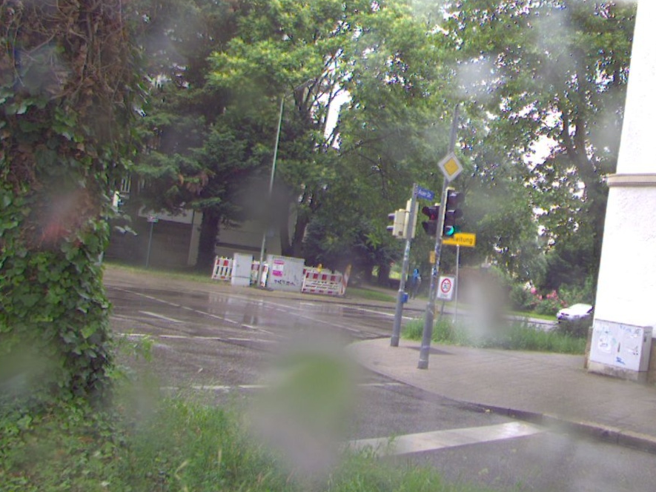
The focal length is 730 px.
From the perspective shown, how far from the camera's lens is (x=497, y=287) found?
177 feet

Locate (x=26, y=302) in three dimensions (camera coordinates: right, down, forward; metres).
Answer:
(-1.69, 0.31, 4.45)

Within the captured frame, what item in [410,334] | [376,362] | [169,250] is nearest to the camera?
[376,362]

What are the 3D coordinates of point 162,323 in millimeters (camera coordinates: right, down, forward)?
(-3079, 1424, 14461)

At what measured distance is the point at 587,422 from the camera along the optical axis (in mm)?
8813

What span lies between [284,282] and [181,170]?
6449mm

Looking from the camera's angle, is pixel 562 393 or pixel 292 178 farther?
pixel 292 178

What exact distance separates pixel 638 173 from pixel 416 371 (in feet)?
19.7

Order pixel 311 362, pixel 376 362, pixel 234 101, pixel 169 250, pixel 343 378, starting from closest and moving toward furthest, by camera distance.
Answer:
pixel 343 378 < pixel 311 362 < pixel 376 362 < pixel 234 101 < pixel 169 250

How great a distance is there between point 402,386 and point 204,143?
2485 cm

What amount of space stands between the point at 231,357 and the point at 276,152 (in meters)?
22.9

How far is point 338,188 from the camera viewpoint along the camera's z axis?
36323 mm

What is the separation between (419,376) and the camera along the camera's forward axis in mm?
12057

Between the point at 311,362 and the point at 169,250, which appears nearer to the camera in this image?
the point at 311,362

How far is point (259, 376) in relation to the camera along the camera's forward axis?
391 inches

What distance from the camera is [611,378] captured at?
1329 centimetres

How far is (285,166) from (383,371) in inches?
941

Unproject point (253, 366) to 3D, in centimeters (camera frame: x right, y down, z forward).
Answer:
(-107, 171, 1099)

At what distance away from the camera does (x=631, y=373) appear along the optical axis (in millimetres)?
12982

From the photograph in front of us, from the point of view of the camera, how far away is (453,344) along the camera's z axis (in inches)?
695

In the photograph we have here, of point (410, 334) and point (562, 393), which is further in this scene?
point (410, 334)

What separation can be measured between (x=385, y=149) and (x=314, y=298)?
13929 millimetres

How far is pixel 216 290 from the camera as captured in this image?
1194 inches
